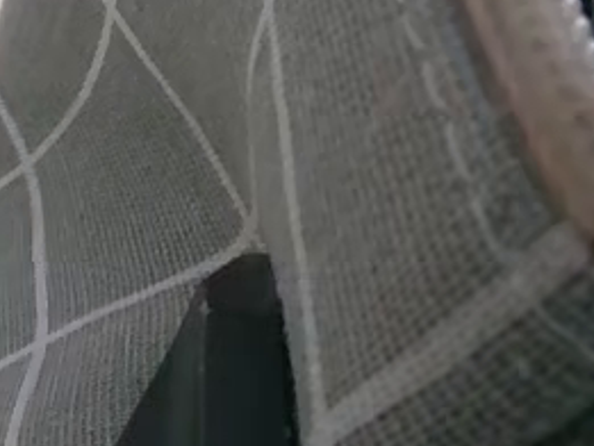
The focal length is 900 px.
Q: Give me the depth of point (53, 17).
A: 139 millimetres.
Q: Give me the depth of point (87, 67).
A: 131 millimetres.
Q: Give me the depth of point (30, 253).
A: 129 millimetres.
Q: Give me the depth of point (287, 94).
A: 74 millimetres.
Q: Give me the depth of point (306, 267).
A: 67 millimetres.
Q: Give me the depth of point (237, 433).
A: 61 millimetres.
